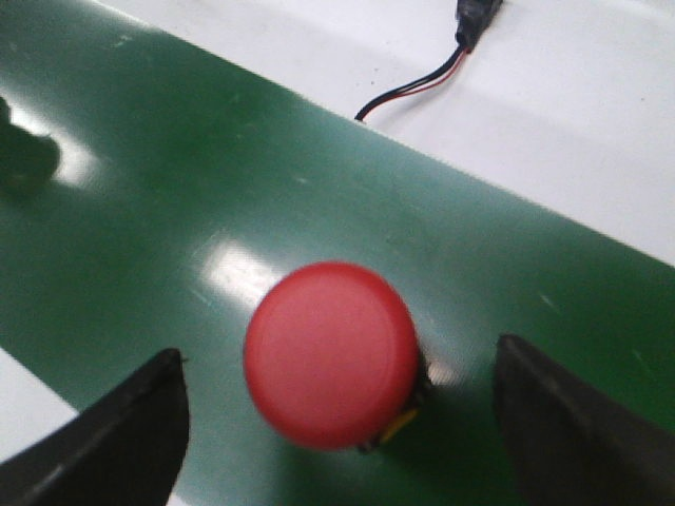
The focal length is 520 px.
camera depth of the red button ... 4.1 in
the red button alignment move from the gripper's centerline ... left: 0.1 in, up: 0.6 in
